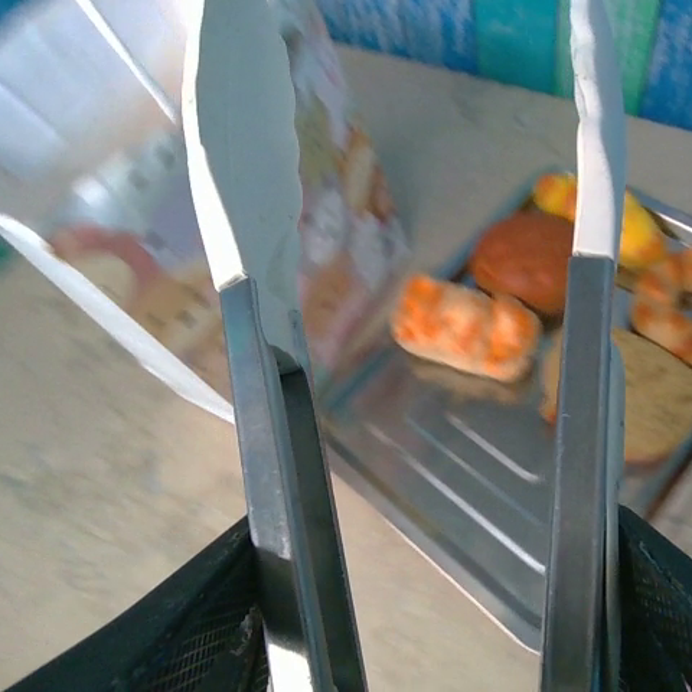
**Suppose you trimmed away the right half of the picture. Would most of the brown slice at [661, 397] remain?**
no

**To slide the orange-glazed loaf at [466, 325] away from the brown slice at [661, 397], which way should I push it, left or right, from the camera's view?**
left

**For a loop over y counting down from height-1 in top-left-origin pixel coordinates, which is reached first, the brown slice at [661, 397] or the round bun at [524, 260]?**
the brown slice

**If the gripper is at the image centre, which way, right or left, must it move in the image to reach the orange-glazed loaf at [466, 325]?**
right

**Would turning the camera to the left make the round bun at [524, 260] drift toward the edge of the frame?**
yes

